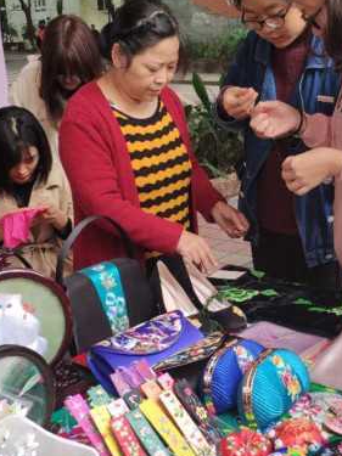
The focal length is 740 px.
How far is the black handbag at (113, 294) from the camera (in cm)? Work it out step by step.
Edge pixels: (82, 219), (136, 325)
Actual size ≈ 28.1 cm
Apparent size = √((136 − 82)² + (325 − 219)²) = 119 px
Distance from the camera = focal length × actual size ÷ apparent size = 740 × 28.1 ÷ 119 = 174.7 cm
